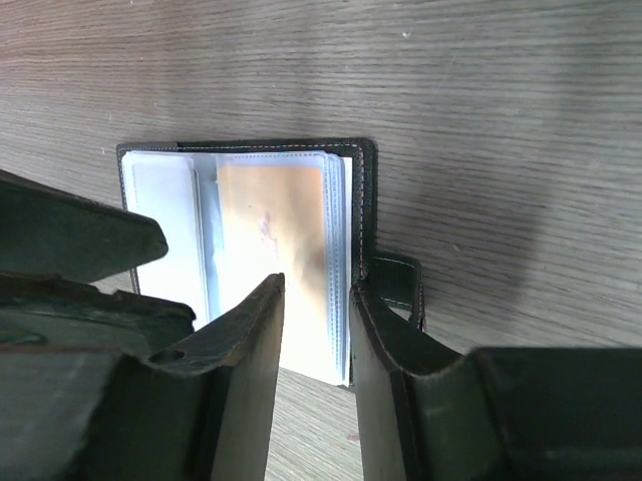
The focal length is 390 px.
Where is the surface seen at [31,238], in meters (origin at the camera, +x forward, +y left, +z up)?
(0.129, 0.096, 0.000)

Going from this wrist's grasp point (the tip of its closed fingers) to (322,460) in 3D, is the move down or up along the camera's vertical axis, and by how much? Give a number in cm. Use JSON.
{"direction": "down", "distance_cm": 9.0}

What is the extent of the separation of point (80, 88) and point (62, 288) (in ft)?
0.641

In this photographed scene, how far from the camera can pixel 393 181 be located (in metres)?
0.137

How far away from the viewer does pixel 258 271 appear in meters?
0.174

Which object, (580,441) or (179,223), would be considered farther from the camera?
(179,223)

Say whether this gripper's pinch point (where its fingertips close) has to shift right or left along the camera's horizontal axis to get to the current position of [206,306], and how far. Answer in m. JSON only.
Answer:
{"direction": "left", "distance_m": 0.056}

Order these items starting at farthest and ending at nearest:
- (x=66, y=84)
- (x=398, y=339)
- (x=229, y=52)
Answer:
1. (x=66, y=84)
2. (x=229, y=52)
3. (x=398, y=339)

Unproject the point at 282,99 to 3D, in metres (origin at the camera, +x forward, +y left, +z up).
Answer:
(0.155, 0.016, 0.055)

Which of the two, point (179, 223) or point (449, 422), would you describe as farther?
point (179, 223)

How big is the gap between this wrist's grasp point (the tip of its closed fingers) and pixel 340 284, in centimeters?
1.0

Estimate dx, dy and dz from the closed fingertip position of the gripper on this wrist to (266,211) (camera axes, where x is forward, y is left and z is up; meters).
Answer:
(0.014, 0.020, 0.030)

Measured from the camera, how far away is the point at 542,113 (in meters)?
0.108

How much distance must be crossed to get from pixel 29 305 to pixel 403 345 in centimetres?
8.0

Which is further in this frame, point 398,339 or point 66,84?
point 66,84

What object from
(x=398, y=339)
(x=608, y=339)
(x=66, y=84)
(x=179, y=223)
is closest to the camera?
(x=398, y=339)

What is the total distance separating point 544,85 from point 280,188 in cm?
9.5

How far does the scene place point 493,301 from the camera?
0.419 feet

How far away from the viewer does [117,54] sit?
20.5 centimetres

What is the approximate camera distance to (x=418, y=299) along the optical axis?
0.138 m

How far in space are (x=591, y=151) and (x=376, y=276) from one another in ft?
0.250

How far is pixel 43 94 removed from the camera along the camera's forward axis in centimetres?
25.6

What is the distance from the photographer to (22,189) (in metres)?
0.122

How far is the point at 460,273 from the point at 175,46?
160 millimetres

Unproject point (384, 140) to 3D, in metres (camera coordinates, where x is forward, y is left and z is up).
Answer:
(0.135, -0.021, 0.034)

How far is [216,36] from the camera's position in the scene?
166 millimetres

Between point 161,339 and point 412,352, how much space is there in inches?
2.55
